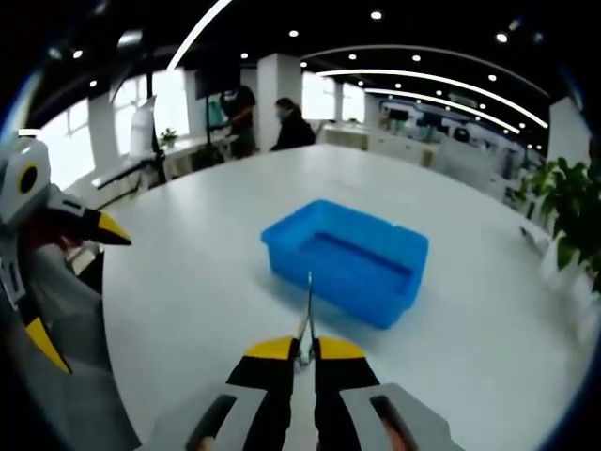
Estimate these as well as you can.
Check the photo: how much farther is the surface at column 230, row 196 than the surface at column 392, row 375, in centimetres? 30.5 centimeters.
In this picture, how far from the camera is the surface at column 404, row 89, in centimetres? 388.6 centimeters.
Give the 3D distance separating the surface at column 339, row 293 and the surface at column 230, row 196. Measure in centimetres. 36.0 centimeters.
